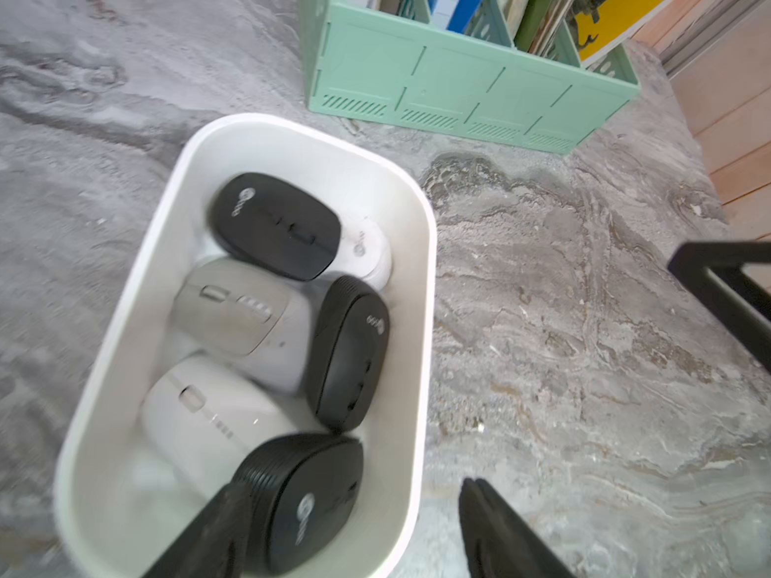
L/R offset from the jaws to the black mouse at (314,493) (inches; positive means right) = -0.8
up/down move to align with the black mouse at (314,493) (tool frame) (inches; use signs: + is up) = -2.7
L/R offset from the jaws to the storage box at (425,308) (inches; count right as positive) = 1.7
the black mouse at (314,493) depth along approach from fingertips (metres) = 0.047
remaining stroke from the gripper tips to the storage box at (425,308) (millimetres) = 122
